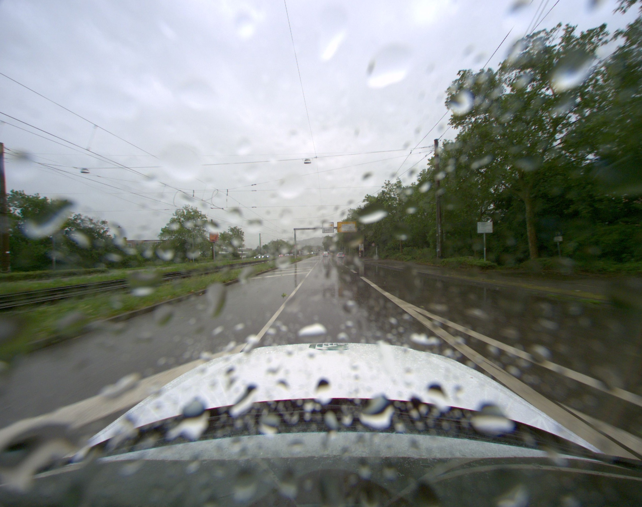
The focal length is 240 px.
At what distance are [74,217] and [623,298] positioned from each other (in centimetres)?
5771

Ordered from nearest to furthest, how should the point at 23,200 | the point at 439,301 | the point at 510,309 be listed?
1. the point at 510,309
2. the point at 439,301
3. the point at 23,200

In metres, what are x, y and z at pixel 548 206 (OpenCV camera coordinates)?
(21.69, -4.34, 23.38)

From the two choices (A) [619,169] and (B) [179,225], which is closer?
(A) [619,169]

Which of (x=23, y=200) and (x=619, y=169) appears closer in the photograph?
(x=619, y=169)

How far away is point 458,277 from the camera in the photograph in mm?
12645

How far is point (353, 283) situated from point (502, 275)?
3334 cm

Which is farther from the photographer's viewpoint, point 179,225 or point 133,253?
point 179,225

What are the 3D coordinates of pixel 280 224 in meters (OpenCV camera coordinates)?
(-8.58, -5.18, 45.69)

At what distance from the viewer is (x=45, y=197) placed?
36842 millimetres

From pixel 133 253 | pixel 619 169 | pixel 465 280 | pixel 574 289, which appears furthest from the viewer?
pixel 133 253

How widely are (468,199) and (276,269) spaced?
20.2 meters

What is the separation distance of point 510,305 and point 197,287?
10.4 m

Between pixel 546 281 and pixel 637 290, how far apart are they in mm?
2518

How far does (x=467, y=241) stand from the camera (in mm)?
35293

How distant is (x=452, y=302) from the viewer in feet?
23.5

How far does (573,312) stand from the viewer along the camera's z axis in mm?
5963

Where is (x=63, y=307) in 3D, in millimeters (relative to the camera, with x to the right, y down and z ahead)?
(-6232, 1300, 5701)

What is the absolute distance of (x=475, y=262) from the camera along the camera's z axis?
1632cm

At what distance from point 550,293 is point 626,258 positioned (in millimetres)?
10204

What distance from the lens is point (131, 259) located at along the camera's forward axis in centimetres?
4490

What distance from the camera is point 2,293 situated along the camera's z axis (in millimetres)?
9844

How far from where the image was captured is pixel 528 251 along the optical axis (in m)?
20.1
